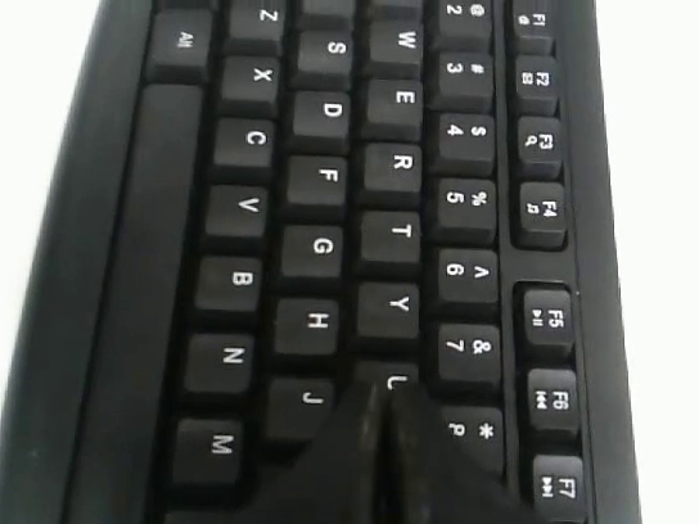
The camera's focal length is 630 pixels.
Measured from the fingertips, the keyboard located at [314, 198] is 67 mm away.
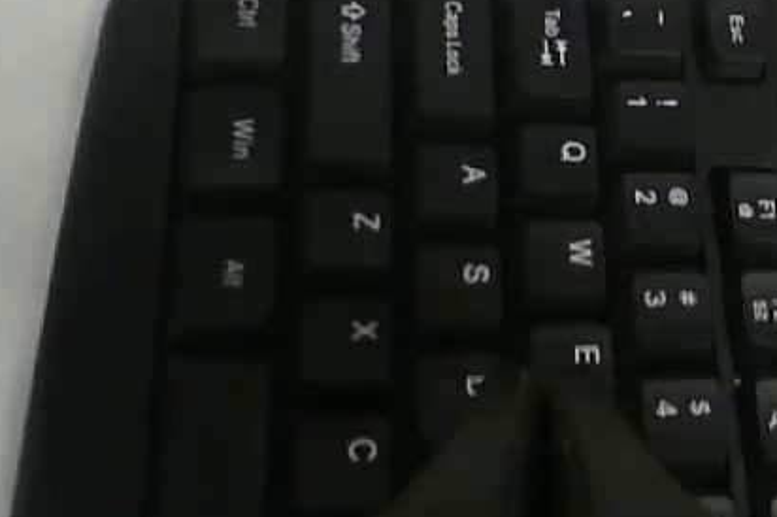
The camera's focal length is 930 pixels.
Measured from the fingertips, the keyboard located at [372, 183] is 67 mm away.
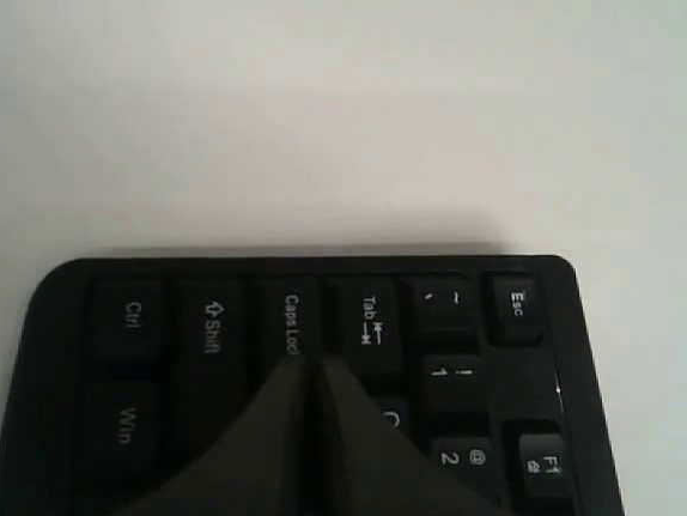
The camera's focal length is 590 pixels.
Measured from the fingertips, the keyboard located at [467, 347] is 47 mm away.
